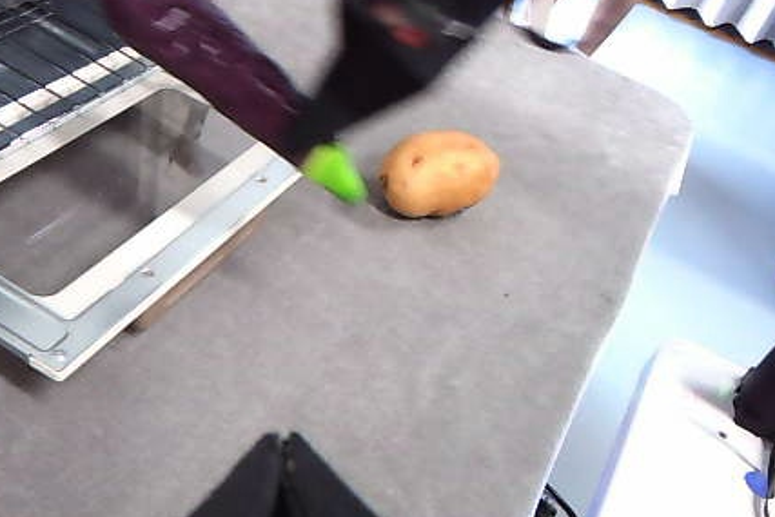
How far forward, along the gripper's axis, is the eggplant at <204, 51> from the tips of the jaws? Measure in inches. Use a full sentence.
The eggplant at <204, 51> lies ahead of the gripper tips, along the gripper axis, by 12.3 inches.

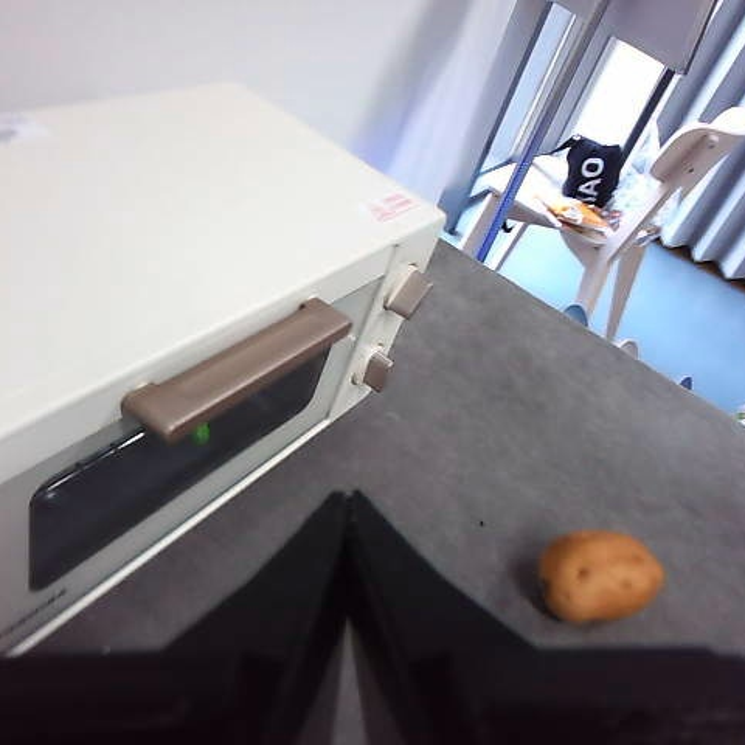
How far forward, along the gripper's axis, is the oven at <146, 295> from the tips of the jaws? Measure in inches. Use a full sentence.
The oven at <146, 295> lies ahead of the gripper tips, along the gripper axis, by 8.4 inches.

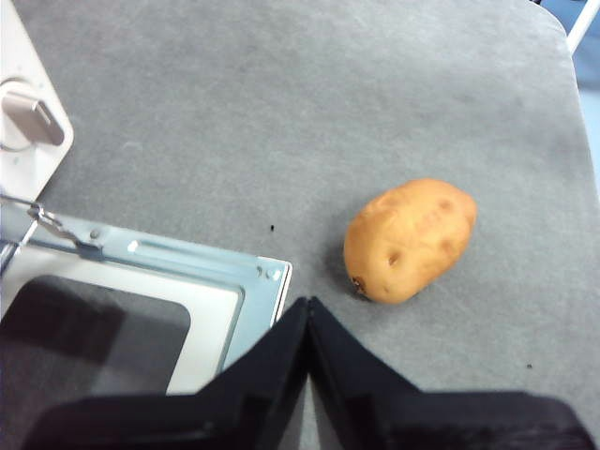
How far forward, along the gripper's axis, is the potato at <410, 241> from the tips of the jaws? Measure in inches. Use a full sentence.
The potato at <410, 241> lies ahead of the gripper tips, along the gripper axis, by 4.6 inches.

